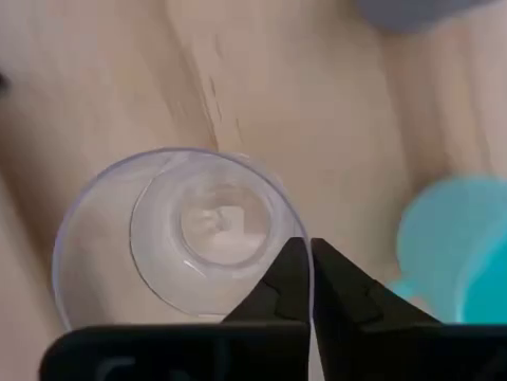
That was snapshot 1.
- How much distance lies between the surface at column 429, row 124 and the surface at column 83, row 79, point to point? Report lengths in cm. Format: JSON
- {"value_cm": 21.5}
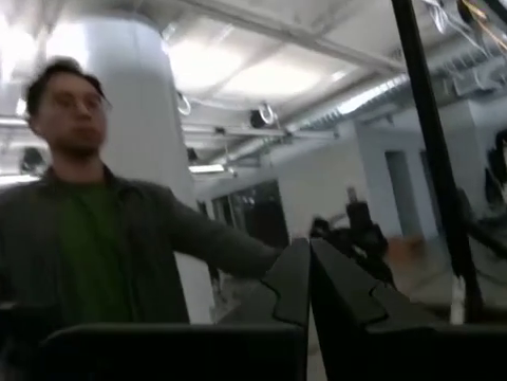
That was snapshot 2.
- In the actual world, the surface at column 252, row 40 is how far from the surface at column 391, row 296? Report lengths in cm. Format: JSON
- {"value_cm": 408.5}
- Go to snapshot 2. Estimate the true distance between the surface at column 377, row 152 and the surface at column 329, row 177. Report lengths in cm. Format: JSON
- {"value_cm": 88.8}
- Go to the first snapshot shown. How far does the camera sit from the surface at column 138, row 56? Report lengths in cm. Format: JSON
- {"value_cm": 21.2}
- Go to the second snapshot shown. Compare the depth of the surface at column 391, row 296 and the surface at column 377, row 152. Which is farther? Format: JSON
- {"value": "surface at column 377, row 152"}
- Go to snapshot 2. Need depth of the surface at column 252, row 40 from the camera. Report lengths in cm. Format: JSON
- {"value_cm": 379.9}
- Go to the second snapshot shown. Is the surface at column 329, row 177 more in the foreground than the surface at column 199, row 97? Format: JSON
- {"value": false}
